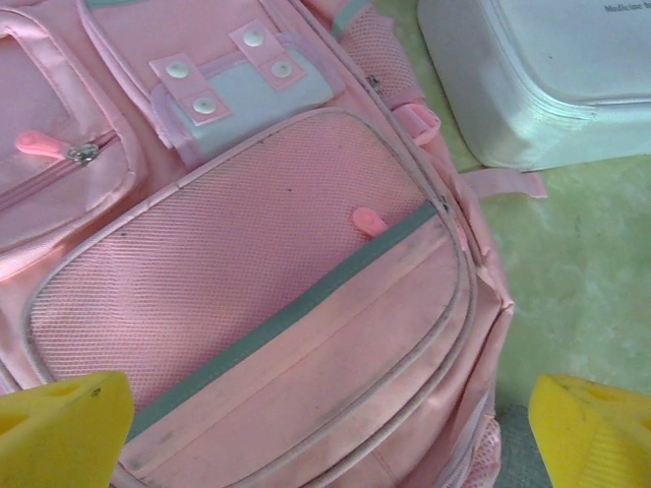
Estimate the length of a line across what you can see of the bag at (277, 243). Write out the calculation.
Physical size ≈ 27.7 cm
Opposite edges: (19, 243), (493, 243)
Size in pixels = 493 - 19 = 474 px
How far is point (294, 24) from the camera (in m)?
0.301
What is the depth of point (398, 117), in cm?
29.5
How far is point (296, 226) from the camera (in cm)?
21.9
